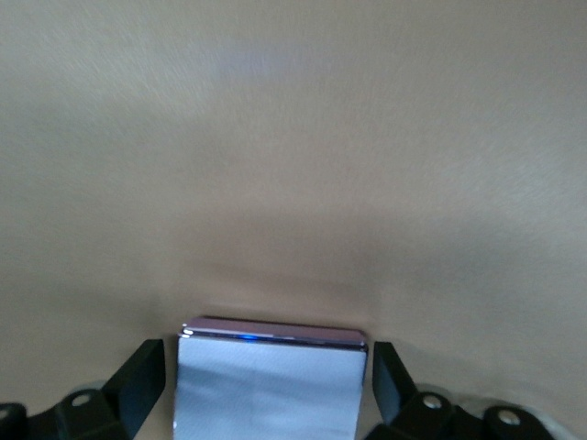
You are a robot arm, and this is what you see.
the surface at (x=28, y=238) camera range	14.5 centimeters
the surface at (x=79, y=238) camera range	14.5 centimeters
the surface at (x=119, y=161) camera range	14.0 centimeters
